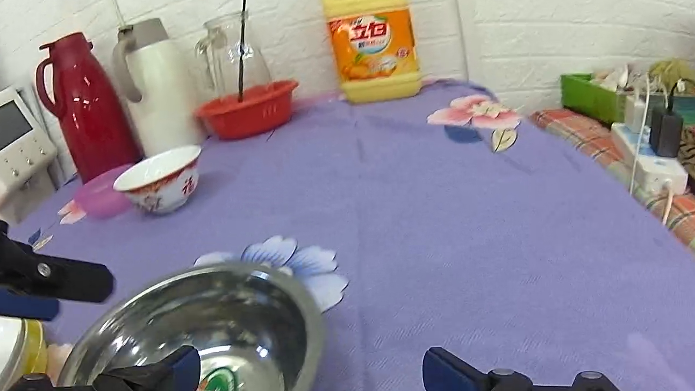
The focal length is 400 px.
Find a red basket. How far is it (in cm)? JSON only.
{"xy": [264, 108], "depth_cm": 61.1}
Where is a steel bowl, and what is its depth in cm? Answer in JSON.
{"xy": [249, 319], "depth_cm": 22.4}
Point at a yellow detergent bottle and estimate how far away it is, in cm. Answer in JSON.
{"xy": [369, 18], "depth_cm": 58.2}
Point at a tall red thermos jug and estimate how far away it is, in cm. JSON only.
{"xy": [97, 133], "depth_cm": 65.5}
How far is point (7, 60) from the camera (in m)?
0.690
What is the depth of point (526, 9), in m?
0.633
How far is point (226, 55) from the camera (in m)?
0.602
